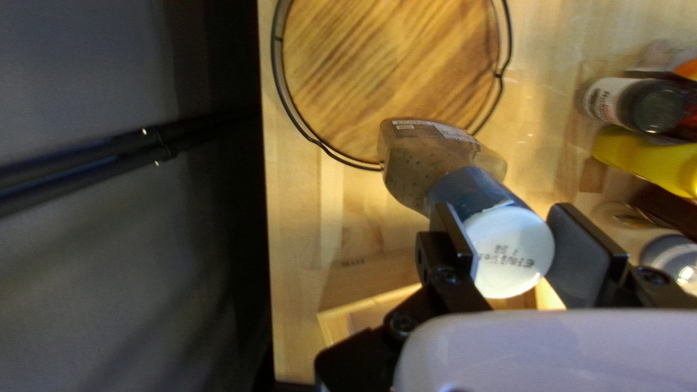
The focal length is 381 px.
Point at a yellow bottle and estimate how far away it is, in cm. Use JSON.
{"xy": [647, 155], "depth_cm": 35.1}
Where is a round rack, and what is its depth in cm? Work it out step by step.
Location: (392, 66)
Edge pixels: (278, 84), (501, 84)
Span in the image = 501 - 278 = 223 px
Actual span: about 25.1 cm
Distance from the camera = focal length * actual span / span in the image = 381 * 25.1 / 223 = 42.9 cm
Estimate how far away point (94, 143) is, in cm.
43.2
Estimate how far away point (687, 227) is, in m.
0.363
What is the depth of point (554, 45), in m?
0.410
